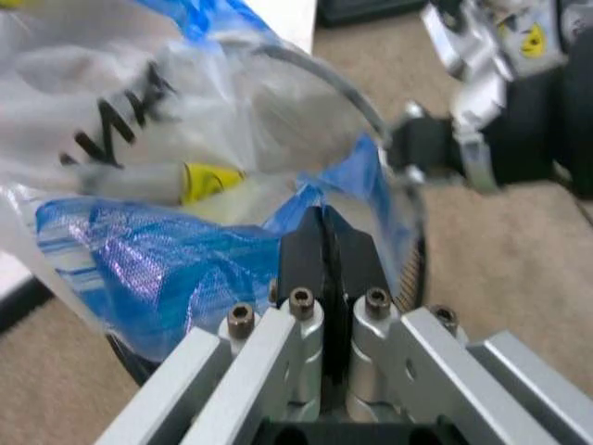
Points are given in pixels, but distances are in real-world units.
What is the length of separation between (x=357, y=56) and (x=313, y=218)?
0.91 m

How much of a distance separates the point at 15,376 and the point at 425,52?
3.745 feet

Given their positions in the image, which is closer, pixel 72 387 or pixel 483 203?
pixel 72 387

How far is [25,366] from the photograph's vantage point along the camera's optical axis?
45.8cm

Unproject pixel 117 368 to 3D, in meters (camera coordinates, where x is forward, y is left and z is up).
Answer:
(0.469, 0.280, -0.168)

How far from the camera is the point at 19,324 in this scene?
484 mm

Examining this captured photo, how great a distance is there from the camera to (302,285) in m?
0.10

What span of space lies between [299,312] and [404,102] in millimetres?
848

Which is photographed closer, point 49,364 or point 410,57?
point 49,364

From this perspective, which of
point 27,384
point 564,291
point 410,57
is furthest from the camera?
point 410,57

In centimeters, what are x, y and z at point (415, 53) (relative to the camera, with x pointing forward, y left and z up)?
(95.2, -38.3, 41.0)

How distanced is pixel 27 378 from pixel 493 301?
783 millimetres

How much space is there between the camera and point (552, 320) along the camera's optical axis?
1.793 feet

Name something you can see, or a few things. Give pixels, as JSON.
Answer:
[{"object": "bag", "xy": [185, 249]}]

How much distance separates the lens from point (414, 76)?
895 millimetres

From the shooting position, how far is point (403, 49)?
0.96 m

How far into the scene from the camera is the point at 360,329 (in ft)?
0.29

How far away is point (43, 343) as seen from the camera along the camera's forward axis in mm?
475
